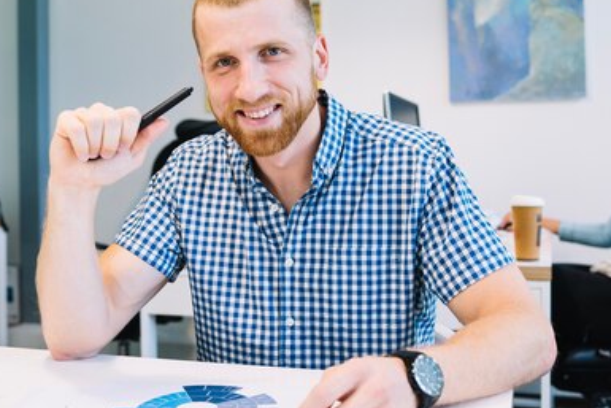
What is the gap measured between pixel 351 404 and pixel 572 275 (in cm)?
208

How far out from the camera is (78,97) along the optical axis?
13.6 ft

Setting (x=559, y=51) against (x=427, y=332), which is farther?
(x=559, y=51)

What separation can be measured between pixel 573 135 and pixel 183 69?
6.54 ft

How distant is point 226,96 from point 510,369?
642 millimetres

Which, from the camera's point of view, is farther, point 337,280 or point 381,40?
point 381,40

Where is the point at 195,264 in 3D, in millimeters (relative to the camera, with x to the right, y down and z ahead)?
(-198, 108, 1353)

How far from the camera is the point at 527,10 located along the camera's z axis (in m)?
3.41

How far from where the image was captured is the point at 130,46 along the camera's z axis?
4.02 metres

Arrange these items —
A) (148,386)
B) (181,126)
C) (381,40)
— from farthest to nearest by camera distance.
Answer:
(381,40) → (181,126) → (148,386)

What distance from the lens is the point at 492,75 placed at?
348 centimetres

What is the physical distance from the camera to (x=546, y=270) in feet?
6.91

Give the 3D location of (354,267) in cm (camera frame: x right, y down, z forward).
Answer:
(8, 11, 127)

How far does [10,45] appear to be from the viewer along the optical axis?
426 centimetres

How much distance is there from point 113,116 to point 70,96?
3.27 metres

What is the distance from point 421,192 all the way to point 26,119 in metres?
3.37

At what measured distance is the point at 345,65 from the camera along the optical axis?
3710 millimetres

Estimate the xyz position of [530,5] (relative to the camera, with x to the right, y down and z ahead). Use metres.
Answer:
(1.04, -0.91, 3.40)

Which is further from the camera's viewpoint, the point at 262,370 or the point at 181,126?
the point at 181,126

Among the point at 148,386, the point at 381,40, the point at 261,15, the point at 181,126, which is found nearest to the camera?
the point at 148,386

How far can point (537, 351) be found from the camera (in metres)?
1.05

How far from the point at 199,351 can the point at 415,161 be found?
0.53 meters

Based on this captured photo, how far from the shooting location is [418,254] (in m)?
1.28
